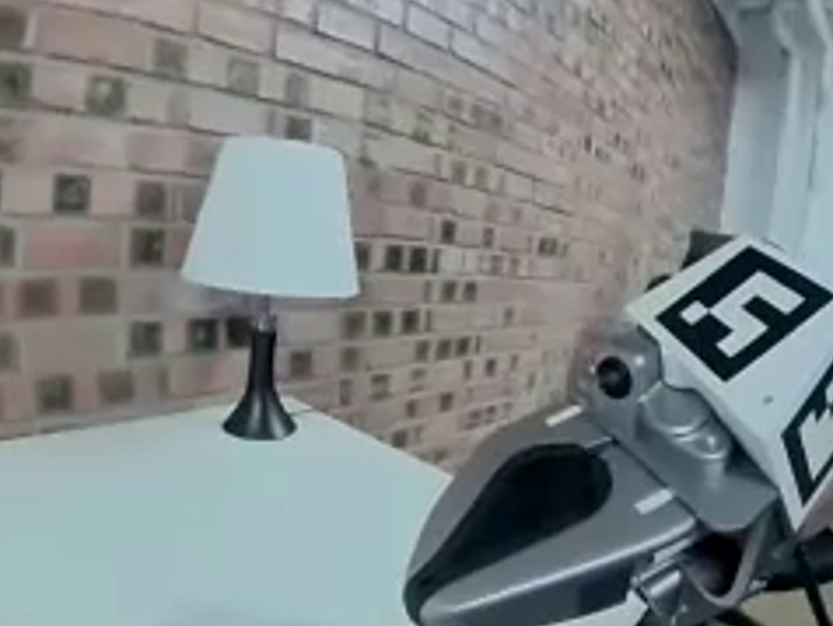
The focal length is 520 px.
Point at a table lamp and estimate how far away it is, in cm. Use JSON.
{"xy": [264, 260], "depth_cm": 53.2}
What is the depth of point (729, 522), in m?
0.15
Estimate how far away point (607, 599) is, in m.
0.17
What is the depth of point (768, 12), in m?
1.80
